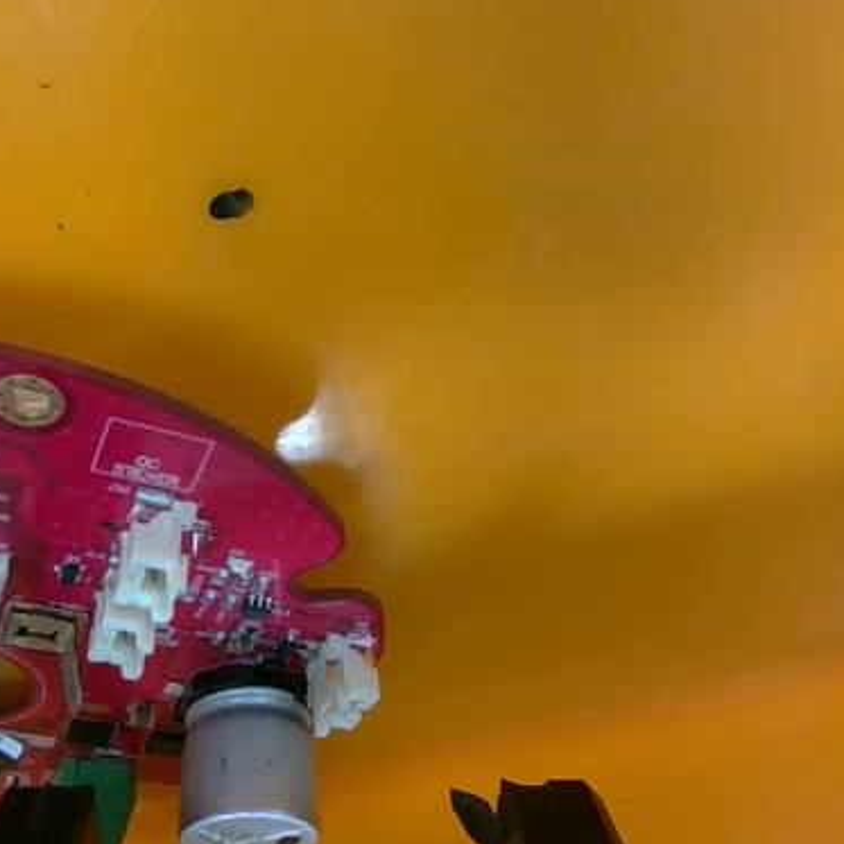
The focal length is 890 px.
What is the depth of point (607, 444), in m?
0.103
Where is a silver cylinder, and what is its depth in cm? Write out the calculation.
Position in the image: (247, 772)
Opposite edges: (182, 774), (313, 774)
Size in the image = 313 - 182 = 131 px
Real size: about 1.5 cm
Depth = focal length * real size / size in the image = 890 * 1.5 / 131 = 10.2 cm
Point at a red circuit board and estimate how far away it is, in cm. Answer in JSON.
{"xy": [59, 507], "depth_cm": 8.3}
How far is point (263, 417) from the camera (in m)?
0.096
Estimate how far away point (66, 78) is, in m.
0.074
